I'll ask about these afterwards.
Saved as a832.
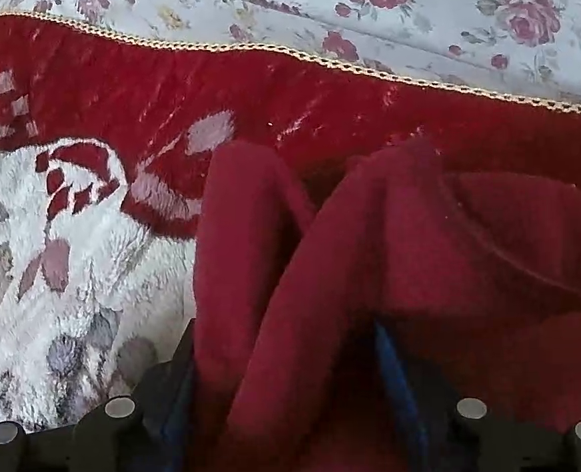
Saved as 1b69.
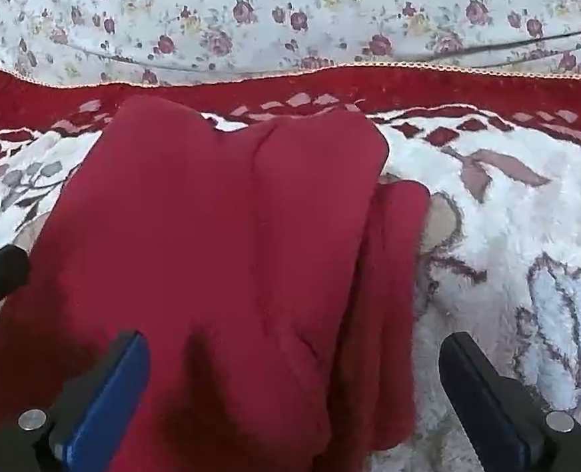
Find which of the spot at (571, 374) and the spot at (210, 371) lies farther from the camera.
spot at (571, 374)
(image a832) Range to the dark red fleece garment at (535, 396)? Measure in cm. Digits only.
9.3
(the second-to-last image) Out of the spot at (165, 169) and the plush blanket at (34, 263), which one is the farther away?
plush blanket at (34, 263)
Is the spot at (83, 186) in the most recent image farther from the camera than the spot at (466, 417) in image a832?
Yep
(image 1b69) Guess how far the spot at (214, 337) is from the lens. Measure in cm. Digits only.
14.3
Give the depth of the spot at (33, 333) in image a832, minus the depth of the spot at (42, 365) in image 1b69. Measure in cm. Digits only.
6.8
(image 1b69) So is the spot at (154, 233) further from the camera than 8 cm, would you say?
Yep
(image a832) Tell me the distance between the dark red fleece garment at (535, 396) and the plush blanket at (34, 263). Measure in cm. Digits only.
31.3
